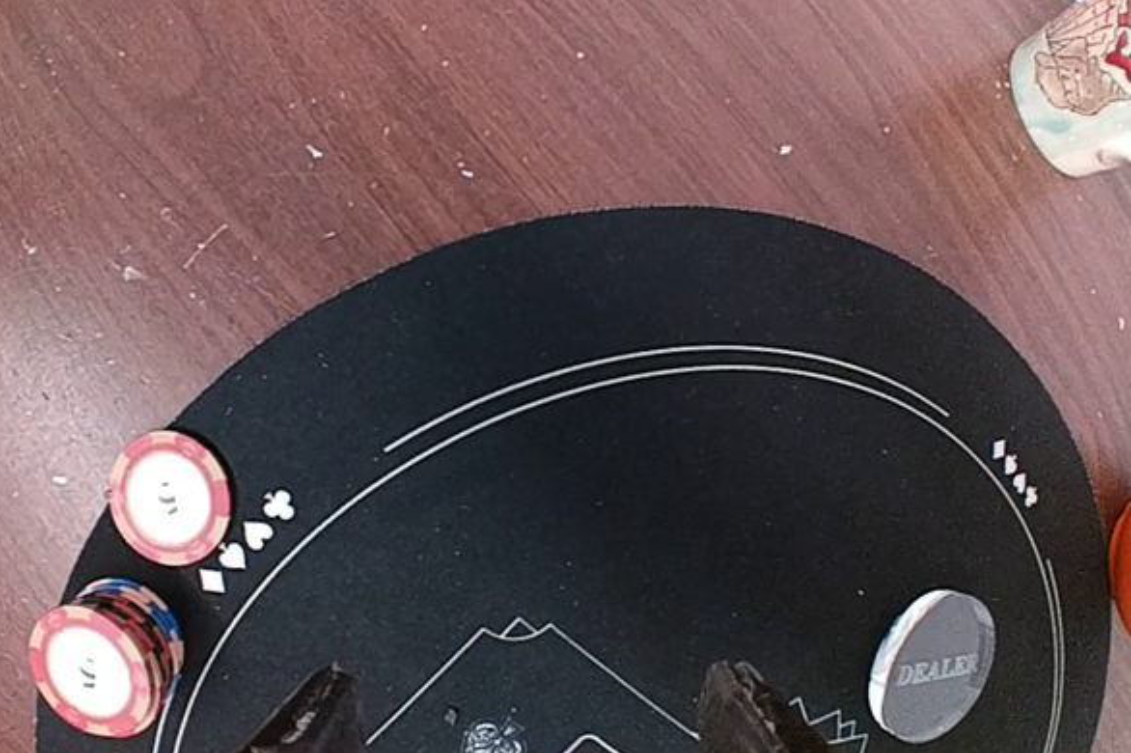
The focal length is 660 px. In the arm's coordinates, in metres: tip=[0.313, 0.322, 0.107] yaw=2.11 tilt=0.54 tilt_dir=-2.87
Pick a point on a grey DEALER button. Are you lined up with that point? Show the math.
Grey DEALER button: pixel (935, 655)
Where the gripper would land: (481, 576)
Gap right in the image ≈ 0.167 m
Gap up in the image ≈ -0.051 m
Image right, in the arm's axes = (cos(yaw), sin(yaw)) = (cos(2.11), sin(2.11)) = (-0.513, 0.858)
Image up, in the arm's axes = (-sin(yaw), cos(yaw)) = (-0.858, -0.513)
Move = gap right * image right + gap up * image up = 0.167 * (-0.513, 0.858) + (-0.051) * (-0.858, -0.513) = (-0.042, 0.169) m
Goal = tip + move = (0.313, 0.322) + (-0.042, 0.169) = (0.271, 0.491) m
Distance to move = sqrt((-0.042)^2 + 0.169^2) = 0.174 m
Lined up (within 0.02 m)? 0.174 >= 0.02, so no
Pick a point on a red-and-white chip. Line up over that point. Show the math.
Red-and-white chip: pixel (168, 481)
Where the gripper would land: (481, 576)
Gap right in the image ≈ -0.091 m
Gap up in the image ≈ 0.028 m
Image right, in the arm's axes = (cos(yaw), sin(yaw)) = (cos(2.11), sin(2.11)) = (-0.513, 0.858)
Image up, in the arm's axes = (-sin(yaw), cos(yaw)) = (-0.858, -0.513)
Move = gap right * image right + gap up * image up = -0.091 * (-0.513, 0.858) + 0.028 * (-0.858, -0.513) = (0.023, -0.092) m
Goal = tip + move = (0.313, 0.322) + (0.023, -0.092) = (0.336, 0.230) m
Distance to move = sqrt(0.023^2 + (-0.092)^2) = 0.095 m
Already lined up (within 0.02 m)? 0.095 >= 0.02, so no
